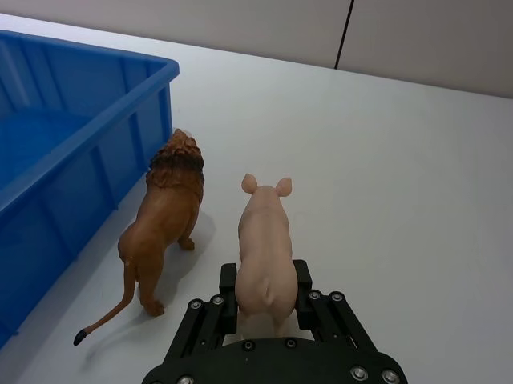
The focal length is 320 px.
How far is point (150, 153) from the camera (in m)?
0.268
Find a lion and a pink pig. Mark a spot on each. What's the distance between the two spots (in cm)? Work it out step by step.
Lion: pixel (168, 215), depth ~ 16.5 cm
Pink pig: pixel (264, 233), depth ~ 16.2 cm
Gap across the image ~ 5.1 cm
Depth gap = 16.5 - 16.2 = 0.3 cm
Distance = sqrt(gap across the image**2 + depth gap**2) = sqrt(5.1**2 + 0.3**2) = 5.1 cm
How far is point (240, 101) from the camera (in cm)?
38.4
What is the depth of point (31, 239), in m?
0.157
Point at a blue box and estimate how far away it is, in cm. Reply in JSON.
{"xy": [81, 152], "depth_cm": 17.2}
